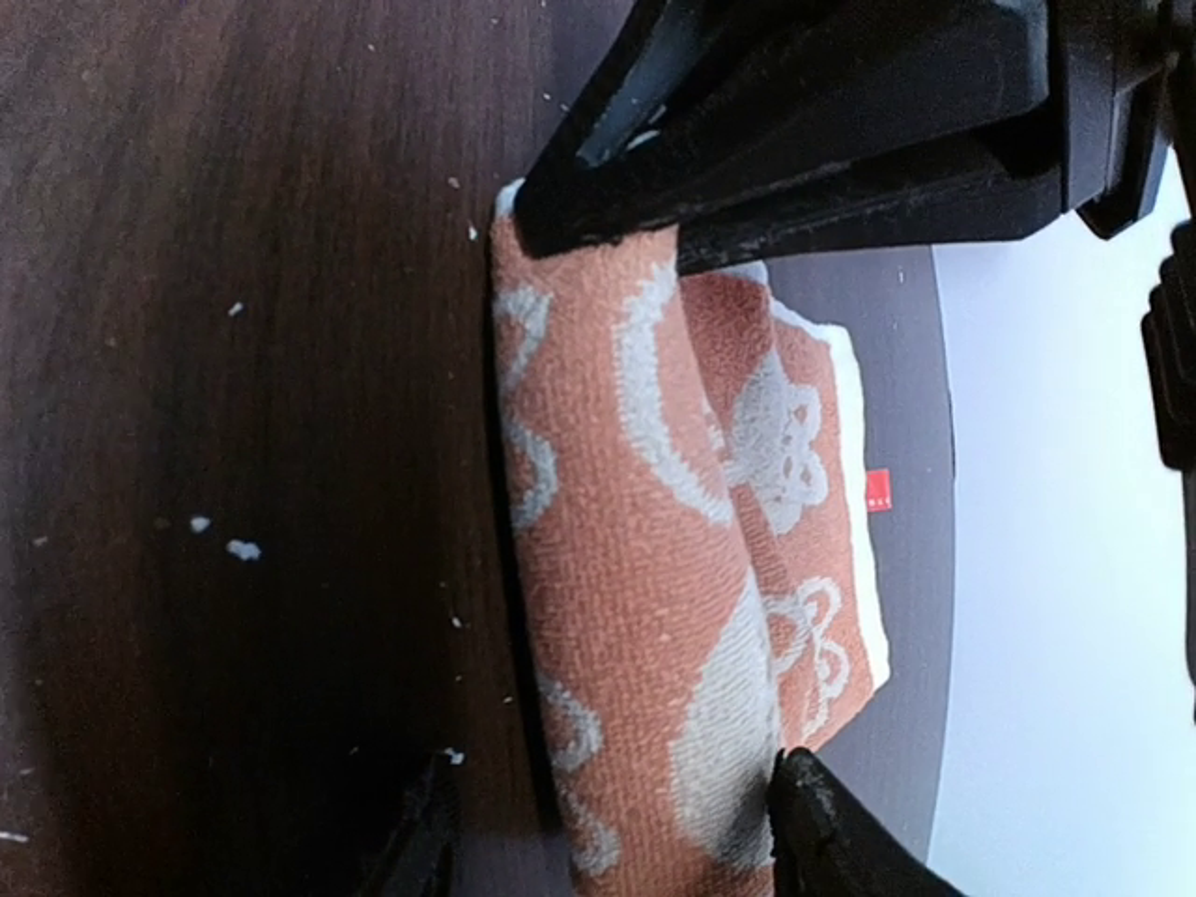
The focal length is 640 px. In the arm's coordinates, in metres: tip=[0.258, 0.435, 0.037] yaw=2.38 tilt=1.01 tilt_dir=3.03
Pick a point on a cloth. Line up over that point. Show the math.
Cloth: at (683, 419)
Going straight down, the gripper lands at: (617, 784)
Offset right in the image ≈ -0.001 m
Offset up in the image ≈ 0.057 m
Image right, in the arm's axes = (cos(yaw), sin(yaw)) = (cos(2.38), sin(2.38)) = (-0.724, 0.690)
Image up, in the arm's axes = (-sin(yaw), cos(yaw)) = (-0.690, -0.724)
Move = offset right × image right + offset up × image up = -0.001 × (-0.724, 0.690) + 0.057 × (-0.690, -0.724) = (-0.039, -0.042) m
Target = tip + move = (0.258, 0.435) + (-0.039, -0.042) = (0.219, 0.393) m
Length of the move = √((-0.039)² + (-0.042)²) = 0.057 m
Already lined up (within 0.02 m)? 0.057 ≥ 0.02, so no
